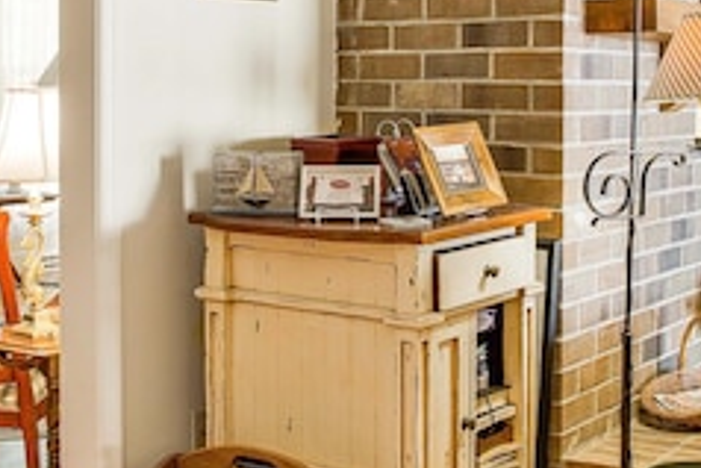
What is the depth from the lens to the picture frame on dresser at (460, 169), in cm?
314.9
